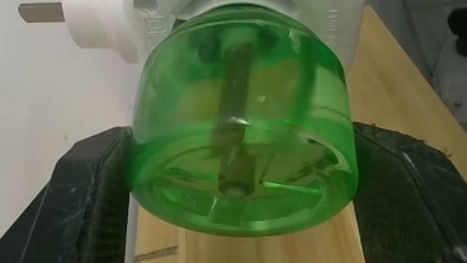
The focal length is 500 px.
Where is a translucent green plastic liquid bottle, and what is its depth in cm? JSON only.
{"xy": [244, 153], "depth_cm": 8.4}
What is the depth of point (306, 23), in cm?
10.4
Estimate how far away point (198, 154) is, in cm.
8.5
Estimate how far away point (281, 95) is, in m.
0.083
